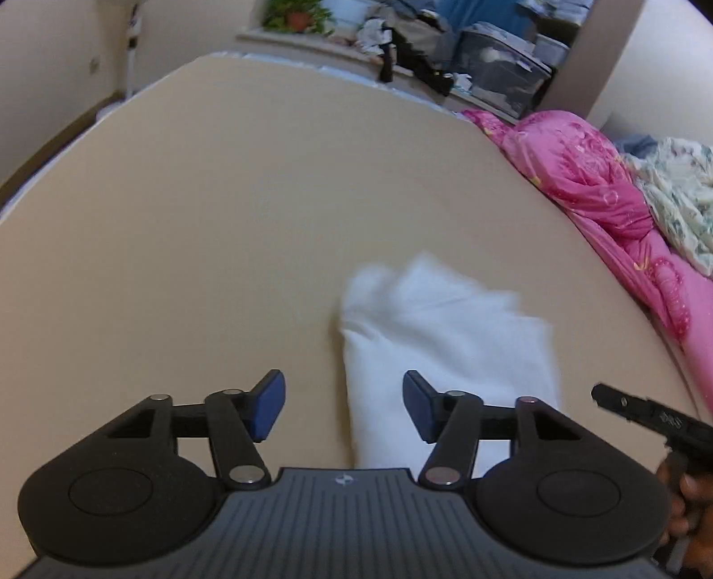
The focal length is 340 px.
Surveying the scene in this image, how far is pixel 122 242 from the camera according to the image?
0.300 meters

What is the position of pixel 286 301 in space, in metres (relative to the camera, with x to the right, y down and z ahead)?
(-0.069, 0.011, 0.327)

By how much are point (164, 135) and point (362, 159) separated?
14.74 inches

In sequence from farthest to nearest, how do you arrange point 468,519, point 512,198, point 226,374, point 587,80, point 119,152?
point 587,80 > point 512,198 > point 119,152 > point 226,374 > point 468,519

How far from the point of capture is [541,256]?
641mm

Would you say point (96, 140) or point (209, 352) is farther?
point (96, 140)

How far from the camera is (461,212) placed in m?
0.612

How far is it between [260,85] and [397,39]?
1.311m

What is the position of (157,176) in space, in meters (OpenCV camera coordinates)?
(-0.277, -0.160, 0.391)

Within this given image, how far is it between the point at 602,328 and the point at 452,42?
216.4 cm

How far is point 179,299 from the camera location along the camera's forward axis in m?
0.284

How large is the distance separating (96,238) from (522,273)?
25.46 inches

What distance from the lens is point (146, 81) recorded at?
4.468 feet

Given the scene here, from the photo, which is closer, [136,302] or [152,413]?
[152,413]

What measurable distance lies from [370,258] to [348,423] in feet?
0.708

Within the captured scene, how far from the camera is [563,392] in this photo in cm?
38.4

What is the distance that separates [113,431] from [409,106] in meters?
1.297

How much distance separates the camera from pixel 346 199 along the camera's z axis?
492 millimetres

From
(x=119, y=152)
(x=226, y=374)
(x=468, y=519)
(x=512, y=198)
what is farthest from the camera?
(x=512, y=198)

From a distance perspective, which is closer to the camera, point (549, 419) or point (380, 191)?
point (549, 419)

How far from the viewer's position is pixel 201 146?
1.558ft

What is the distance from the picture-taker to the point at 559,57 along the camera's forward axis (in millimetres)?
1578

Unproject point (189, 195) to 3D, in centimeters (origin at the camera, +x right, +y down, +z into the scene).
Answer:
(-21.8, -12.5, 38.6)
